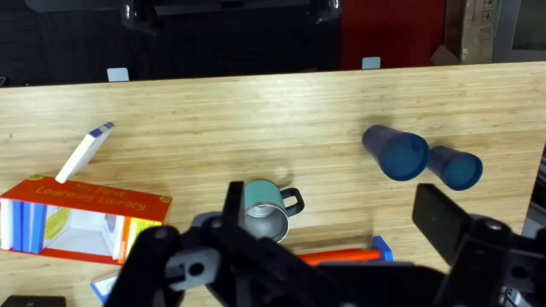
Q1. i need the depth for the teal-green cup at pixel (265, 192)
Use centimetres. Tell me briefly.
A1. Around 58.4 cm.

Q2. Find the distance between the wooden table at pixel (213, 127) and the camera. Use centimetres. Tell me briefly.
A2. Maybe 60.6 cm.

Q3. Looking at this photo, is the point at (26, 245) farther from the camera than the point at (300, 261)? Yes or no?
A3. Yes

